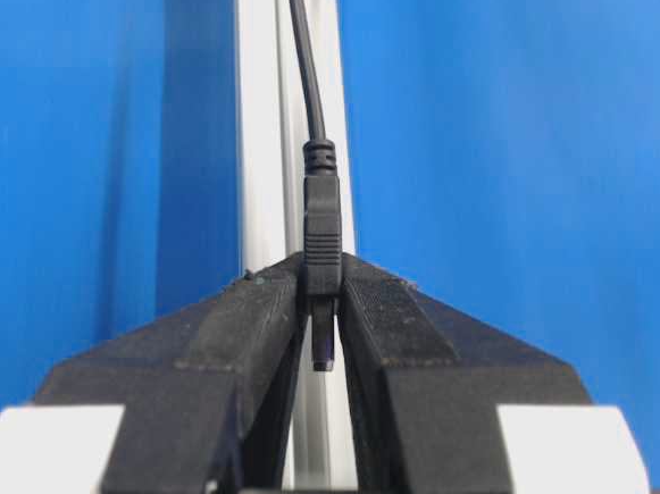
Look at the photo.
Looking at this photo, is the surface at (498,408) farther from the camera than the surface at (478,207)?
no
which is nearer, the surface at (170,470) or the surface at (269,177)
the surface at (170,470)
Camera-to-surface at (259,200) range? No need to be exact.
around 18 centimetres
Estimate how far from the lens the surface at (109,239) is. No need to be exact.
around 19 centimetres
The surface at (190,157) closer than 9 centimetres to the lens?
no
